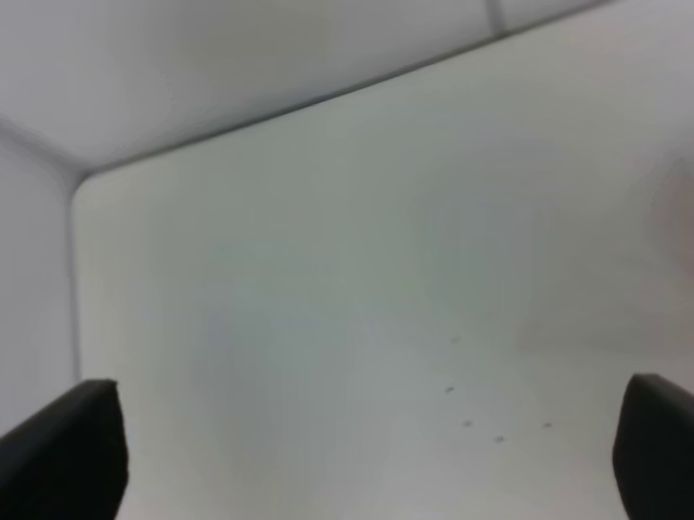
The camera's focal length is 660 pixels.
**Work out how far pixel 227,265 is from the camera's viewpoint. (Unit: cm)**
53.2

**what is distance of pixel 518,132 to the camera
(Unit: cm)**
46.8

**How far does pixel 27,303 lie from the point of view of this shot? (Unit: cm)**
58.0

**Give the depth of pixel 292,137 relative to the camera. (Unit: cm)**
55.0

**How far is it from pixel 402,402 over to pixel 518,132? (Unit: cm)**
20.5

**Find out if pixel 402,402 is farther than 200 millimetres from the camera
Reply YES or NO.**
YES

